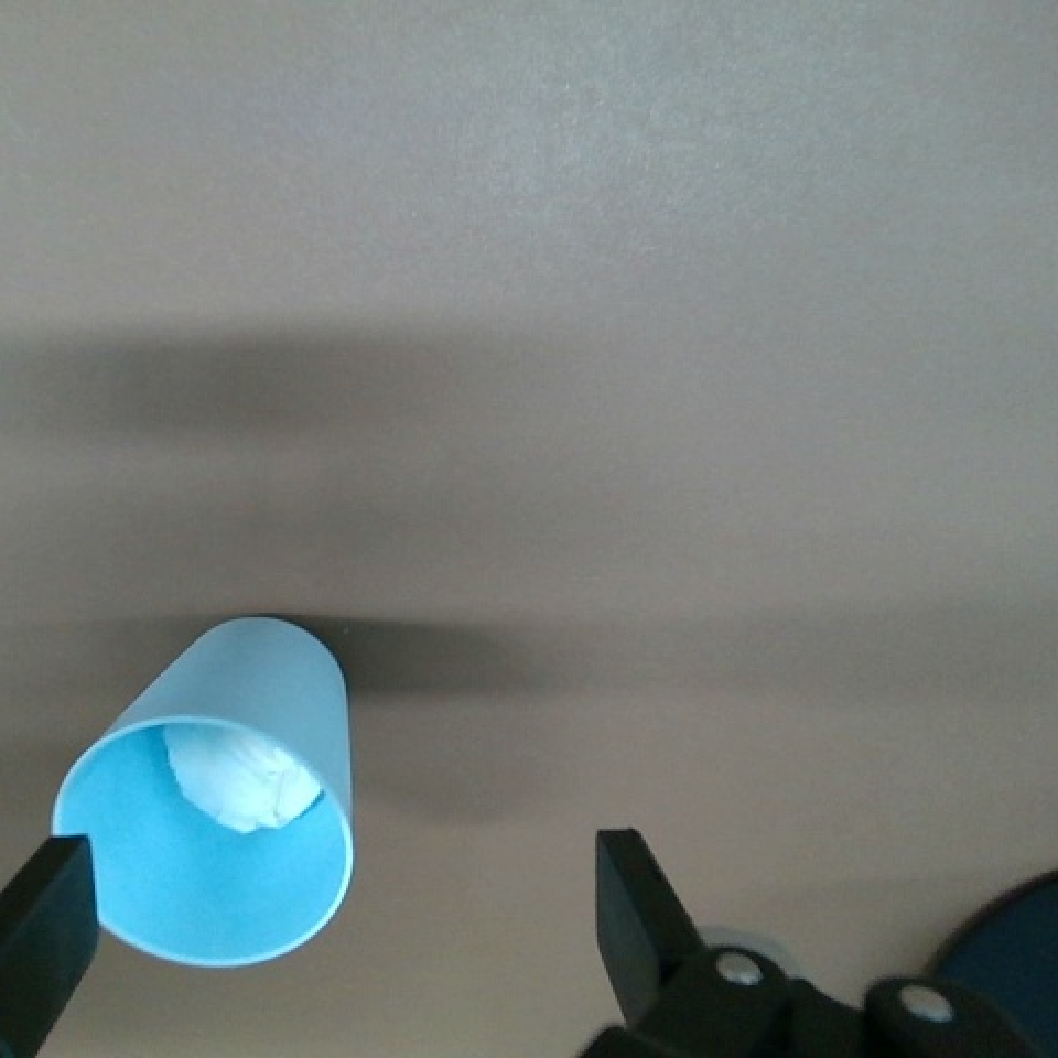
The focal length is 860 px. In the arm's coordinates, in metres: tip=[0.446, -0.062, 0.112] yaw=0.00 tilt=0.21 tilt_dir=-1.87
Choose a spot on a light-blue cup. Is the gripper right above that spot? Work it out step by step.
Light-blue cup: pixel (190, 891)
Spot straight below the gripper: (390, 599)
Error right in the image ≈ -0.056 m
Error up in the image ≈ -0.071 m
Image right, in the arm's axes = (cos(yaw), sin(yaw)) = (cos(0.00), sin(0.00)) = (1.000, 0.000)
Image up, in the arm's axes = (-sin(yaw), cos(yaw)) = (0.000, 1.000)
Move = error right × image right + error up × image up = -0.056 × (1.000, 0.000) + (-0.071) × (0.000, 1.000) = (-0.056, -0.071) m
Target = tip + move = (0.446, -0.062) + (-0.056, -0.071) = (0.390, -0.133) m
Distance to move = √((-0.056)² + (-0.071)²) = 0.090 m
Lined up (within 0.02 m)? 0.090 ≥ 0.02, so no
